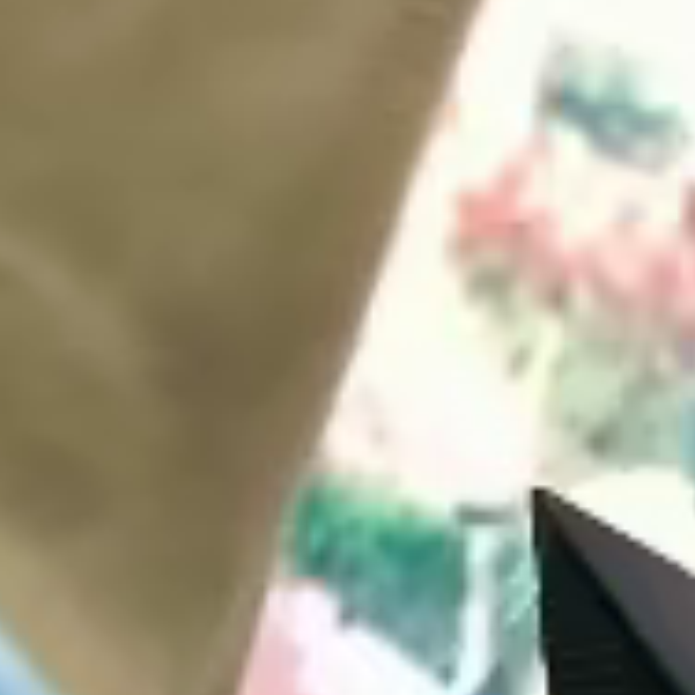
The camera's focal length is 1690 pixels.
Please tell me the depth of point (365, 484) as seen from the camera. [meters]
0.292m.
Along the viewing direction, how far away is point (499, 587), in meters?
0.285m.
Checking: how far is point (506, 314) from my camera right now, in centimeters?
26.6cm.
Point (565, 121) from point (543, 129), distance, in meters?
0.004m.
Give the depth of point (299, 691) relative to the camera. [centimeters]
31.8cm.
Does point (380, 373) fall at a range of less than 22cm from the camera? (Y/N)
N.
